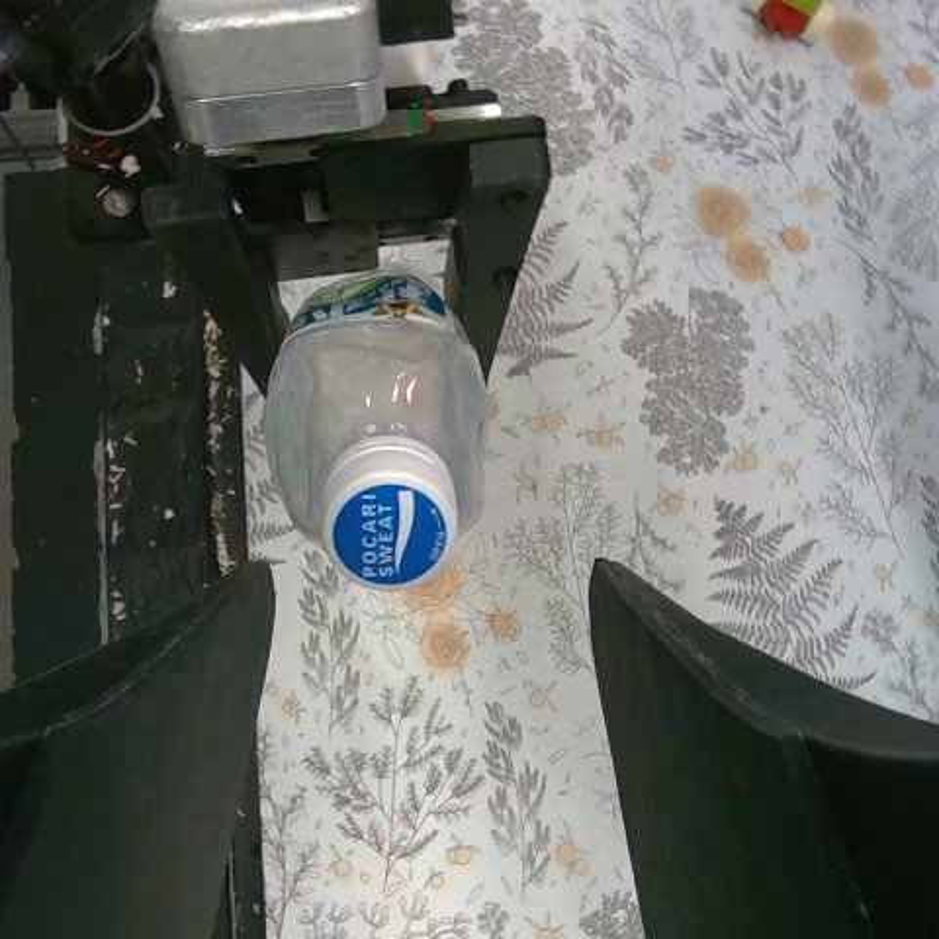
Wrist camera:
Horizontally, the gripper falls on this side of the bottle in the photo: right
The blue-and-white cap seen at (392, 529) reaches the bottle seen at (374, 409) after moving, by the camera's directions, 0.5 centimetres left, 2.7 centimetres up and 2.0 centimetres forward.
